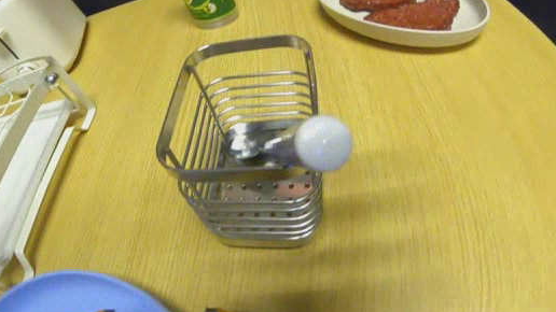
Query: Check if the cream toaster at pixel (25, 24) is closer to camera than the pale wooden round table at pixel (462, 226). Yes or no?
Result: No
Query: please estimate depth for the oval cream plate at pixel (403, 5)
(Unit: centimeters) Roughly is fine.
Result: The oval cream plate at pixel (403, 5) appears at a camera distance of 35 cm.
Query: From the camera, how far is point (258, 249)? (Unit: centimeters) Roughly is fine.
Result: In camera coordinates, point (258, 249) has a depth of 22 cm.
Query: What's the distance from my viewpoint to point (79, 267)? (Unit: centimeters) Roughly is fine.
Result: The camera sees point (79, 267) at a depth of 23 cm.
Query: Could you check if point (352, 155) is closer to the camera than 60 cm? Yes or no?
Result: Yes
